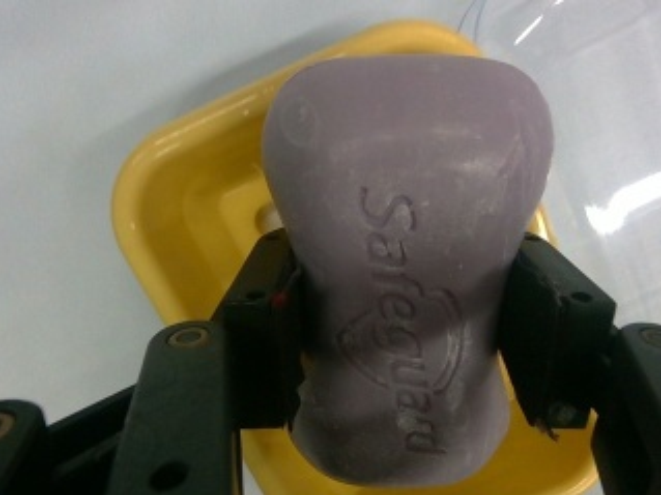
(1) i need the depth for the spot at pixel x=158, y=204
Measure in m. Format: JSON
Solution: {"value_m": 0.111}
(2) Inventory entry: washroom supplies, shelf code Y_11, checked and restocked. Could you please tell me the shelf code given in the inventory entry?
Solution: The shelf code is Y_11.
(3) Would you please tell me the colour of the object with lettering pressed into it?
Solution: It is a muted greyish purple.
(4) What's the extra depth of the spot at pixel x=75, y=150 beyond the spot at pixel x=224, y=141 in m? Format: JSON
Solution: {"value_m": 0.028}
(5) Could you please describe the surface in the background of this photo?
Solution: It is a plain, pale whitish-grey surface.
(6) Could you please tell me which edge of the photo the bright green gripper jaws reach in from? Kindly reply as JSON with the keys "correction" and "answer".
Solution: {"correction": "The gripper jaws are black, not bright green.", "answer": "They reach in from the lower part of the photo, one on the left and one on the right."}
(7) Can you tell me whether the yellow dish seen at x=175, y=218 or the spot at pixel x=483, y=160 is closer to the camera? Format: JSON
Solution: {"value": "spot at pixel x=483, y=160"}
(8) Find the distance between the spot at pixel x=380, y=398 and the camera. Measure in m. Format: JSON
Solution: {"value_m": 0.085}
